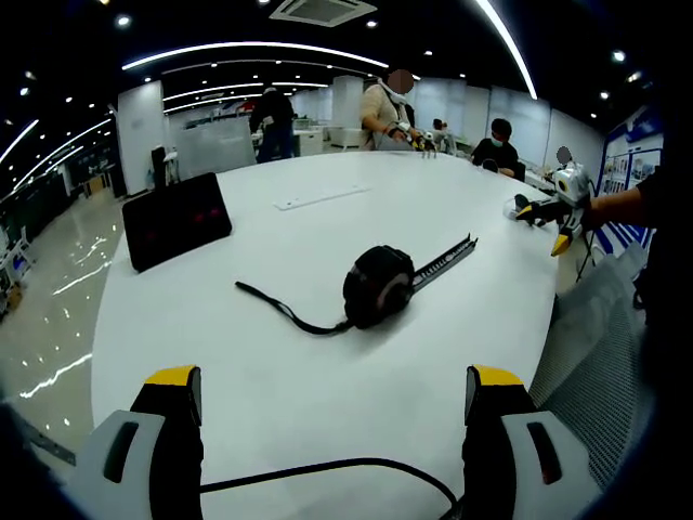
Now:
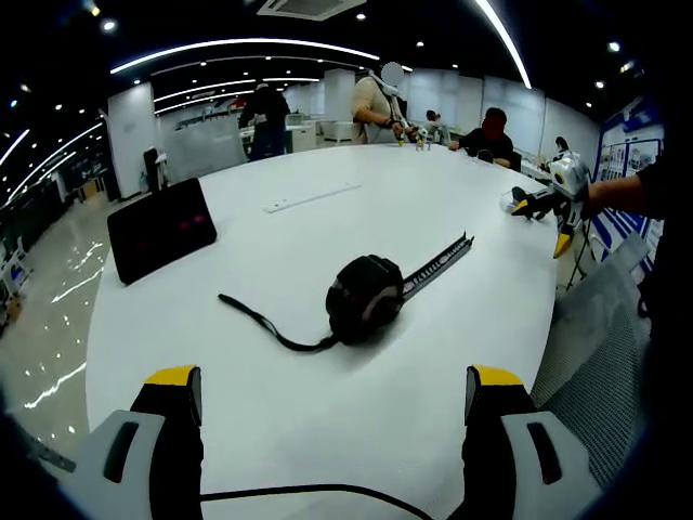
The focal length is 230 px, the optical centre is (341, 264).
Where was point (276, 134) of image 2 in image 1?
[284, 138]
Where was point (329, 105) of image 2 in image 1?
[337, 111]
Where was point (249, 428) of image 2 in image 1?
[263, 408]
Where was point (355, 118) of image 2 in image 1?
[363, 125]
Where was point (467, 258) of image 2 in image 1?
[471, 258]
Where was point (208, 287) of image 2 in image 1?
[224, 275]
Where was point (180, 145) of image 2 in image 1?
[189, 144]
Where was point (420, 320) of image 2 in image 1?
[428, 310]
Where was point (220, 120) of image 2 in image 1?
[229, 122]
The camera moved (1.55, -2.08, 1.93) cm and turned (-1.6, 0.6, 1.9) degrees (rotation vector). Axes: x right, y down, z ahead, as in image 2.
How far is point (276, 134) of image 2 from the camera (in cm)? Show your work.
In image 1: (284, 138)
Lens distortion: too large to triangulate
Depth by eye ~ 242.6 cm
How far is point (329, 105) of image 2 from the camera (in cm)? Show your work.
In image 1: (337, 111)
Lens distortion: too large to triangulate
Depth by eye ~ 520.3 cm
